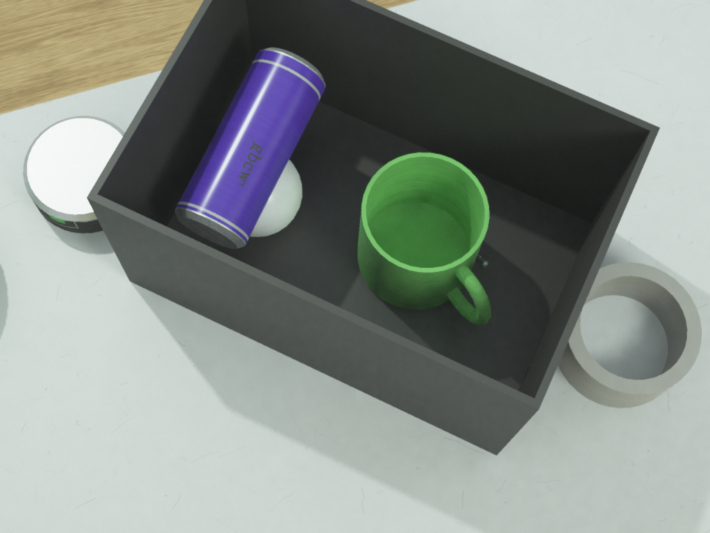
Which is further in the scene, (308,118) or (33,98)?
(33,98)

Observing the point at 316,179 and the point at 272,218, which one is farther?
the point at 316,179

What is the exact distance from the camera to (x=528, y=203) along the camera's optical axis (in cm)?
89.4

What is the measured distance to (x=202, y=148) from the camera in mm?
879

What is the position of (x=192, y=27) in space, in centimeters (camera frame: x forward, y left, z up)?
(74.6, 10.4, 15.3)

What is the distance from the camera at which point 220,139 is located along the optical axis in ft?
2.56

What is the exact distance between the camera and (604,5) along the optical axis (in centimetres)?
95.4

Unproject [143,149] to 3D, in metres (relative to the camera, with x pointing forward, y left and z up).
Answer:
(0.752, 0.137, 0.076)

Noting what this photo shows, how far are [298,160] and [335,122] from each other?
1.70 inches

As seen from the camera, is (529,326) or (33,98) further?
(33,98)

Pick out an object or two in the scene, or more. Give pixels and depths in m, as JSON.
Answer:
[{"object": "mug", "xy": [424, 232], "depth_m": 0.875}]

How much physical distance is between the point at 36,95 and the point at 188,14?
287 mm

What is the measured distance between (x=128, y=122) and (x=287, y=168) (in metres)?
0.15

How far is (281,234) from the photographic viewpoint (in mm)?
881

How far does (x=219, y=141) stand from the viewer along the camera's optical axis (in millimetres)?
779

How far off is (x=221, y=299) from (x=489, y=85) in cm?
23.0

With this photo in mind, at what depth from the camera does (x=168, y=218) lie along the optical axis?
874mm

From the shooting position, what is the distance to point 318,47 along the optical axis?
2.736 ft
